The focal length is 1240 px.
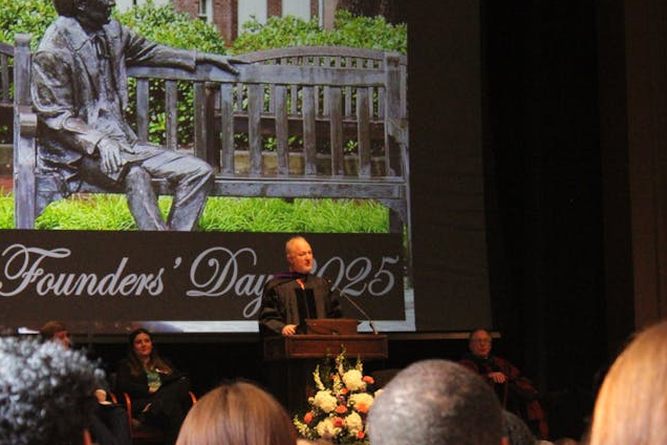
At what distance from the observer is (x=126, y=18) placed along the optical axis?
981cm

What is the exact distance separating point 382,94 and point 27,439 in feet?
29.4

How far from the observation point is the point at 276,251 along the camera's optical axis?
984cm

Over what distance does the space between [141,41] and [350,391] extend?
430 cm

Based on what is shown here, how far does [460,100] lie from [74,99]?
321 centimetres

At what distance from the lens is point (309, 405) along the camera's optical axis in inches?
277

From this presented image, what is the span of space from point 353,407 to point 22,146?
4164 millimetres

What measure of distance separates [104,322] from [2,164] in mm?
1443

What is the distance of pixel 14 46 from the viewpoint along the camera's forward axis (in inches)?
374

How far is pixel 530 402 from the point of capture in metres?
9.49

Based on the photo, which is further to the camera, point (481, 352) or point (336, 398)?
point (481, 352)

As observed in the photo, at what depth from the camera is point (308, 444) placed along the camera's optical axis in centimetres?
337

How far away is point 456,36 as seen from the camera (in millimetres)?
10520

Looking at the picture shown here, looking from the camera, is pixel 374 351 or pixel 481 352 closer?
pixel 374 351

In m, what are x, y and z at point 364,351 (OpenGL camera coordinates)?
(0.18, -0.75, -7.19)

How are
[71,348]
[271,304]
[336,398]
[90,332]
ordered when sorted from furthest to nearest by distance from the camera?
[90,332] → [271,304] → [336,398] → [71,348]

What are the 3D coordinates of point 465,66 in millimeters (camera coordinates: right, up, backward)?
(1104, 1307, -10537)

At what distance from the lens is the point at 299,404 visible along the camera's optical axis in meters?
7.22

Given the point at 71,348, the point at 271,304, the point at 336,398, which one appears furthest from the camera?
the point at 271,304

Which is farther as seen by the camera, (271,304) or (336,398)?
(271,304)

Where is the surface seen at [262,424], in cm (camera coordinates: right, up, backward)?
(-13, -36, -218)

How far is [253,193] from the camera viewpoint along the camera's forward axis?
9928 millimetres

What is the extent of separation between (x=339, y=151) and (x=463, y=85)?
48.6 inches
